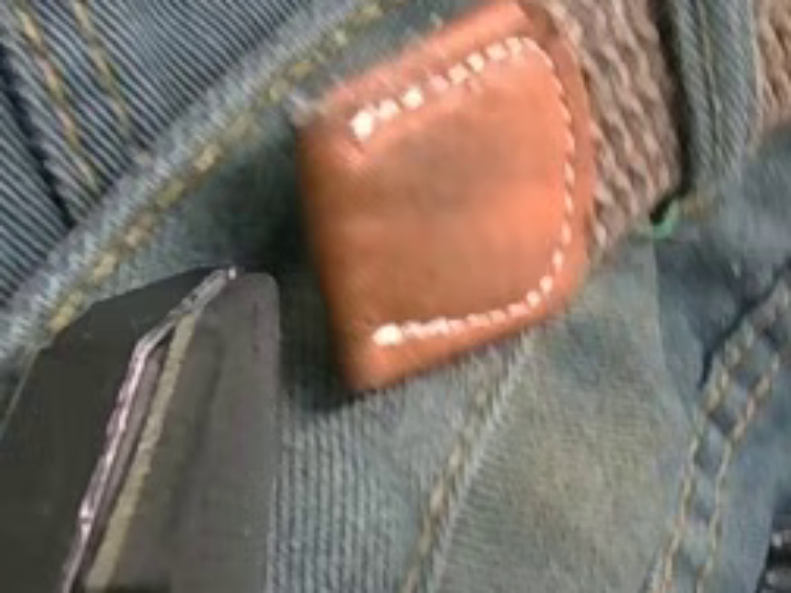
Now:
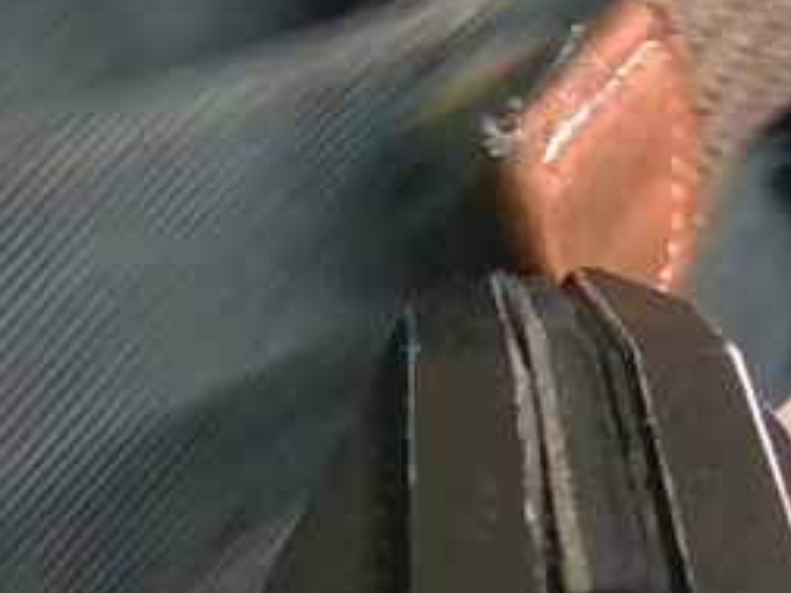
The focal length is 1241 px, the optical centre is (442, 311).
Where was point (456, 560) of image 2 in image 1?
on the gripper
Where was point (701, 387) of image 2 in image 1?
on the gripper
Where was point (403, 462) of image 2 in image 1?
on the gripper
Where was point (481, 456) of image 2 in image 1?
on the gripper
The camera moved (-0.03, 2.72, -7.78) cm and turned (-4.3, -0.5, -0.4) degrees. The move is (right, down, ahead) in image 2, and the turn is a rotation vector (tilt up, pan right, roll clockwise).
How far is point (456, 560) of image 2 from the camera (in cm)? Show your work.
In image 1: it moves with the camera, so can't triangulate
Depth ~ 6.1 cm
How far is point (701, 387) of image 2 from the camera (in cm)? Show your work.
In image 1: it moves with the camera, so can't triangulate
Depth ~ 7.2 cm
